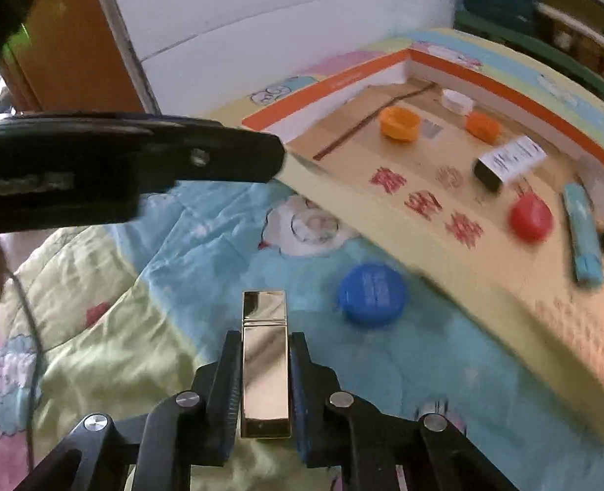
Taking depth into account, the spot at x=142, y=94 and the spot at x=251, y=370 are 9 inches apart.
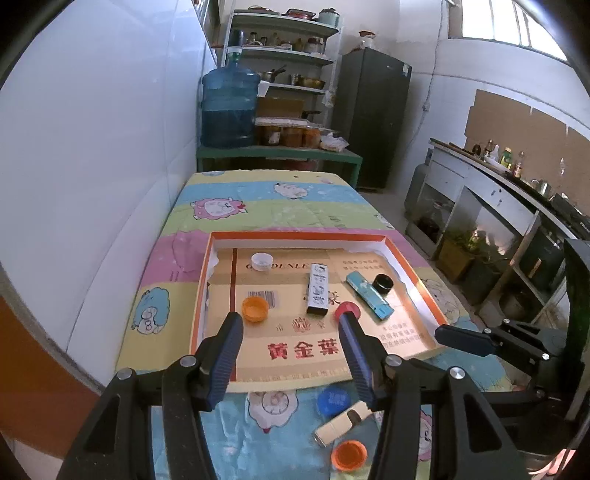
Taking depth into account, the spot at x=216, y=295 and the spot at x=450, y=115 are 89 inches apart.
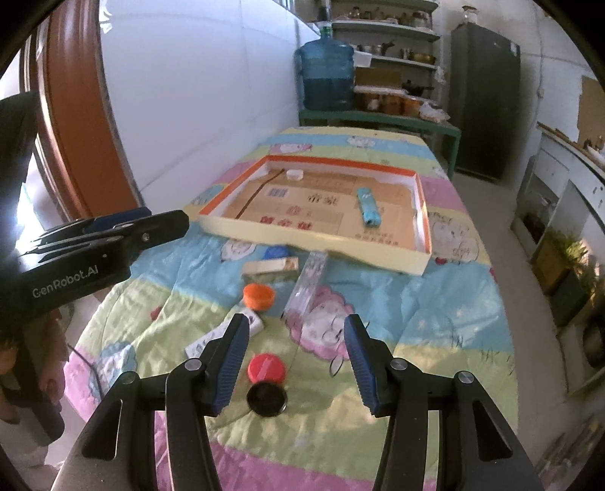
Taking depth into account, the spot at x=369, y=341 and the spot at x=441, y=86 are 91 inches apart.
